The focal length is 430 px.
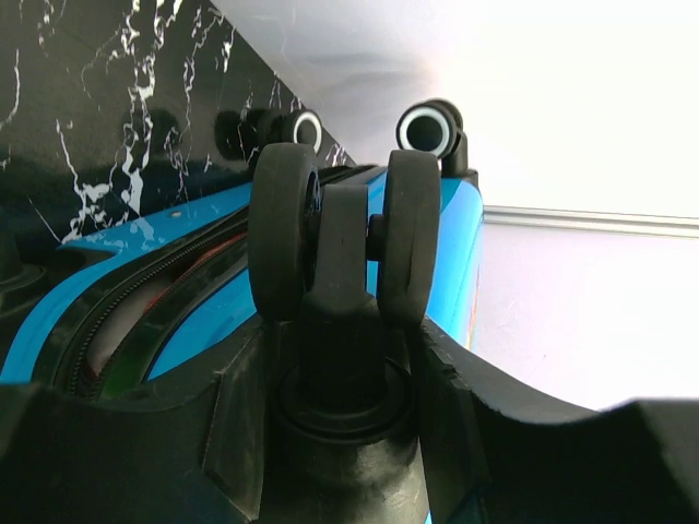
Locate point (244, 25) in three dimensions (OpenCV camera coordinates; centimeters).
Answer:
(-9.7, -21.9, 38.5)

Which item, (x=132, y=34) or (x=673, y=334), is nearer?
(x=132, y=34)

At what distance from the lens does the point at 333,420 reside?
115 millimetres

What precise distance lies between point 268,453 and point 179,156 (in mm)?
293

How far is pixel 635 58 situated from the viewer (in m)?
0.349

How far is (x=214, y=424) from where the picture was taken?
2.82 inches

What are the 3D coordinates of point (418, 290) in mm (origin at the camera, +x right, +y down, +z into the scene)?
(18, 6, 111)

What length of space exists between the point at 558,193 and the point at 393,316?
68.2 cm

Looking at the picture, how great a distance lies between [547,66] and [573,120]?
0.113 m

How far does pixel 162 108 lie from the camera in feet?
1.063

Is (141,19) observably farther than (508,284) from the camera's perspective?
No

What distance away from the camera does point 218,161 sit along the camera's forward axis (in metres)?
0.392

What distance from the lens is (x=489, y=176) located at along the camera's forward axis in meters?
0.666

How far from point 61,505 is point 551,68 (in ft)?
1.458

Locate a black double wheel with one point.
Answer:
[340, 234]

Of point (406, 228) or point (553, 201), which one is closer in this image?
point (406, 228)

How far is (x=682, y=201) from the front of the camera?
65.8cm

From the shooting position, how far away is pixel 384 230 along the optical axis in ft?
0.363
